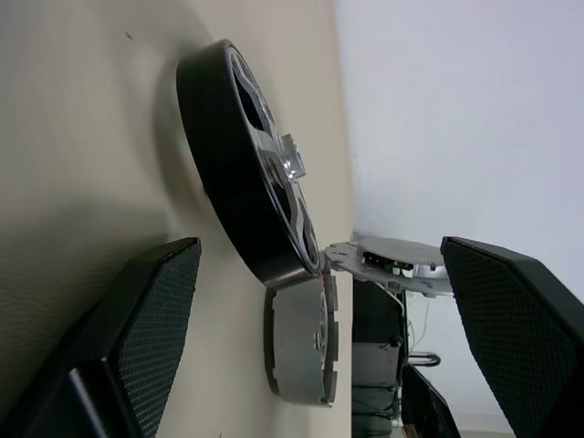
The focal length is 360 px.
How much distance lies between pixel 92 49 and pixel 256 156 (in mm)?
43

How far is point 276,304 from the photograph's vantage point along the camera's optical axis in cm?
18.8

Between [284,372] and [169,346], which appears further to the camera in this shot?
[284,372]

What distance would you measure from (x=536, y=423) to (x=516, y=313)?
1.9cm

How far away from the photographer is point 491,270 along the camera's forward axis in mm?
77

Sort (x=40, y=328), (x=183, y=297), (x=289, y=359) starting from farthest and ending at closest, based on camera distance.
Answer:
(x=289, y=359) > (x=183, y=297) > (x=40, y=328)

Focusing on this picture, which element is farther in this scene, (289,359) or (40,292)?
(289,359)

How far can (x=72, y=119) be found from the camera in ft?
0.237

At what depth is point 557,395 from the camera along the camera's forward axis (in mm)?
59

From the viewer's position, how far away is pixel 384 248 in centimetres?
20.4

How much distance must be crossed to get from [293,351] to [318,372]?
1.6 centimetres

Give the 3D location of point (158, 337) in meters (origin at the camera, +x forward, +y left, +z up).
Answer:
(0.070, 0.026, -0.023)

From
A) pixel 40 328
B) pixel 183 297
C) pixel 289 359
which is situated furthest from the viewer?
pixel 289 359

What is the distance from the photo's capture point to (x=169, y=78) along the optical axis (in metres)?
0.107

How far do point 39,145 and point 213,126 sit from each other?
0.126ft

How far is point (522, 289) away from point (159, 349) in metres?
0.071

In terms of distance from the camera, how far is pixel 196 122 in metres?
0.091

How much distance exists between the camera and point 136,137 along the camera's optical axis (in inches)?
3.58

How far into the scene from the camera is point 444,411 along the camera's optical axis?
213 mm

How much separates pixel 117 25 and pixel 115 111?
0.073 ft

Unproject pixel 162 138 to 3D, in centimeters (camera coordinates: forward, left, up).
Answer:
(10.2, 3.7, 2.4)

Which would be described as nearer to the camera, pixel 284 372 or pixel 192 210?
pixel 192 210

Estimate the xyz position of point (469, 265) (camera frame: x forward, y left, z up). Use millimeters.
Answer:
(88, -44, -11)
